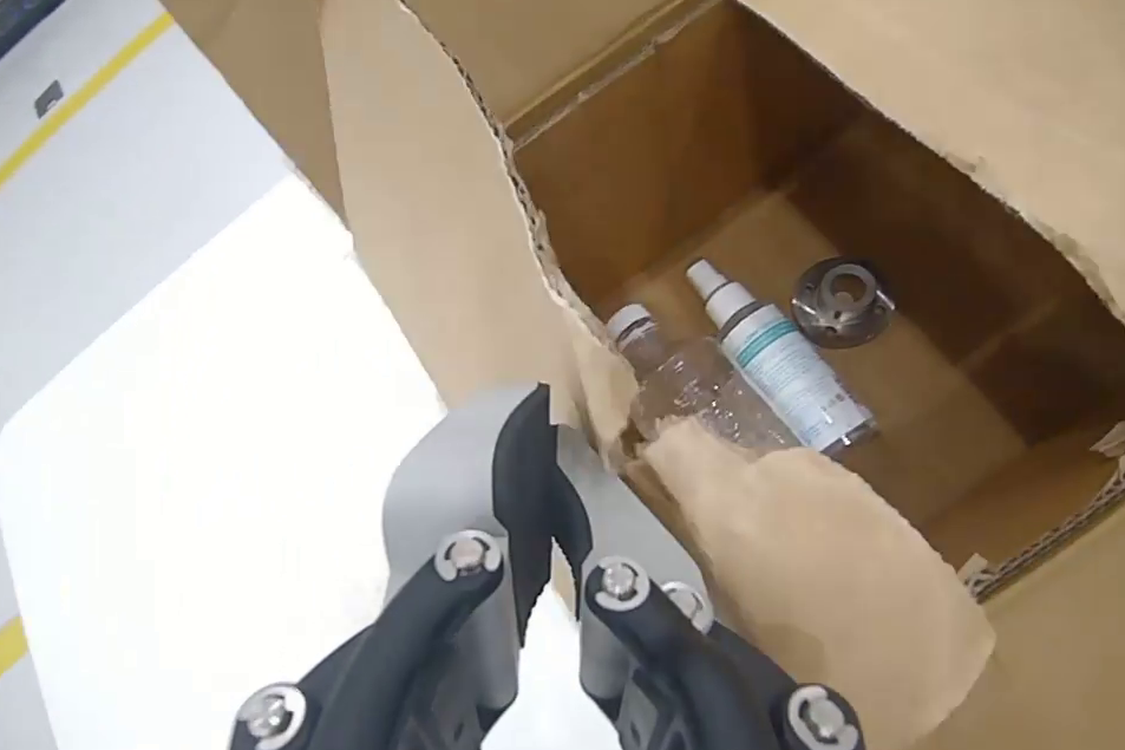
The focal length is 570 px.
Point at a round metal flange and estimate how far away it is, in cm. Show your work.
Pixel: (843, 304)
Edge pixels: (813, 266), (864, 344)
Span in the image = √((864 - 813)² + (344 - 266)²) = 93 px
Actual span ≈ 5.5 cm
Depth = focal length × actual span / span in the image = 570 × 5.5 / 93 = 33.7 cm
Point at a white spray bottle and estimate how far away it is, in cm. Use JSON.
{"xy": [776, 362], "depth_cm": 30.5}
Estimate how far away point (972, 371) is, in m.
0.308
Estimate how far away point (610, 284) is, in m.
0.366
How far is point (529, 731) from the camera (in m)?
0.327
